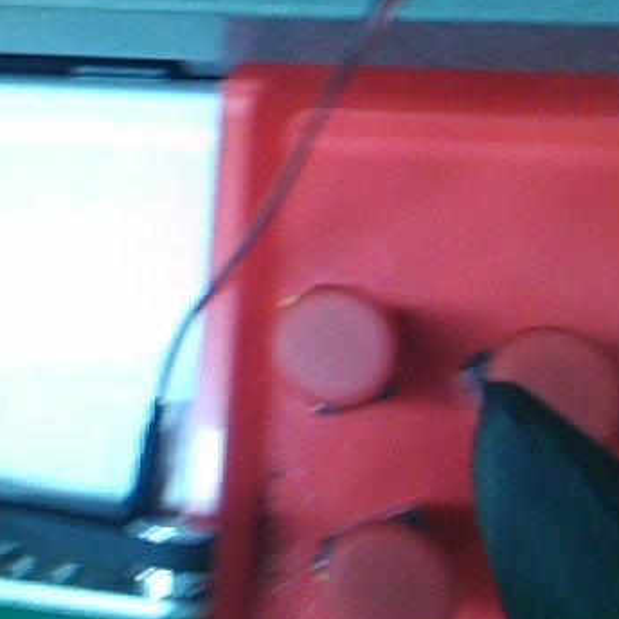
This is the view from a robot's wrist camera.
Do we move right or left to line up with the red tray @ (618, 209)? right
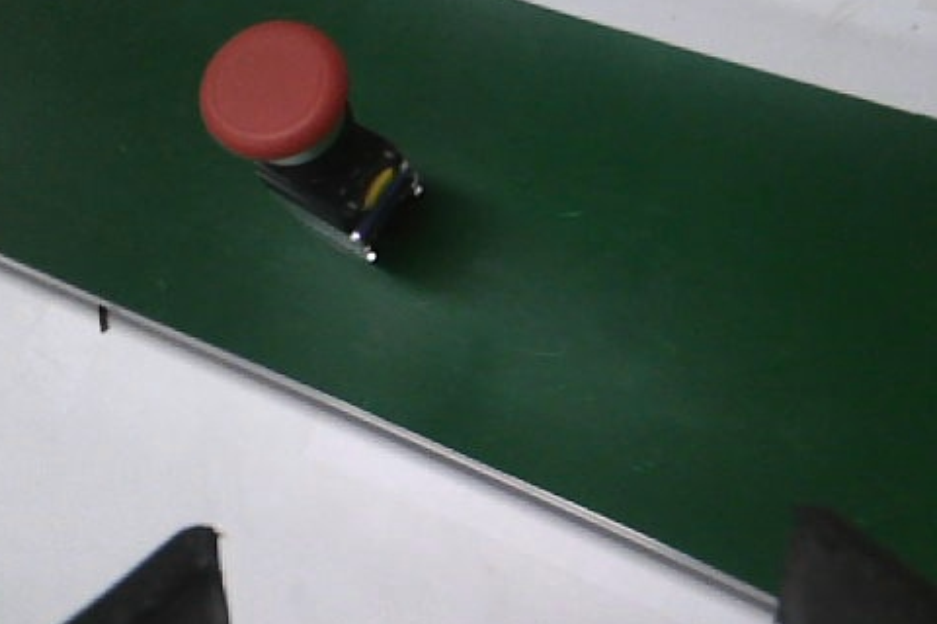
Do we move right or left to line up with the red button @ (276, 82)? left
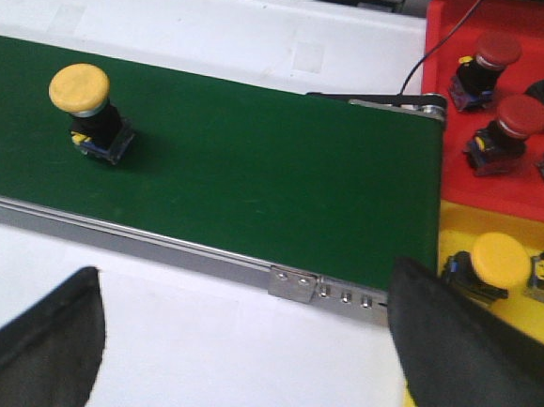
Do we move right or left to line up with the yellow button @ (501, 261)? right
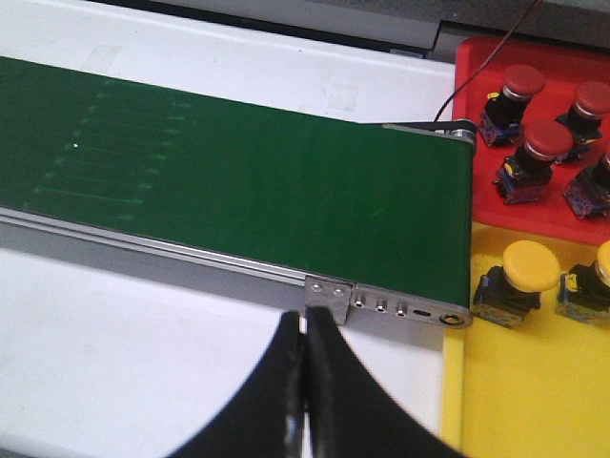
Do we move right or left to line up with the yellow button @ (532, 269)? right
